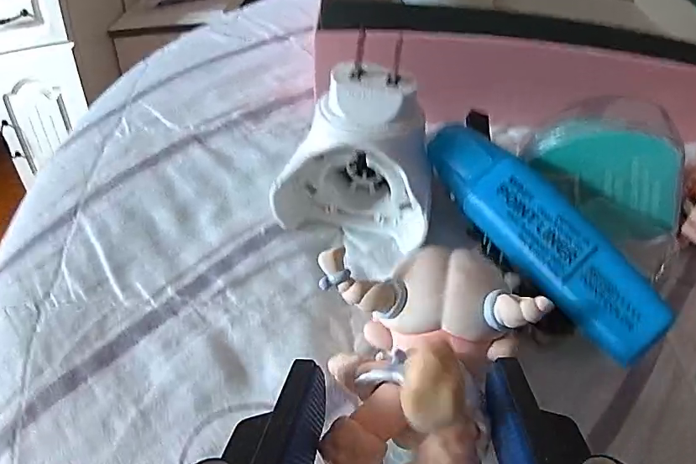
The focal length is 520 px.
Before I do anything, I need to know how wide the blue marker is.
1: 1.4 cm
2: 4.2 cm
3: 2.4 cm
Answer:
3
Straight-line distance, the small doll @ x=446, y=315 to the striped white cloth @ x=148, y=307?
1: 5.1 cm
2: 9.3 cm
Answer:
2
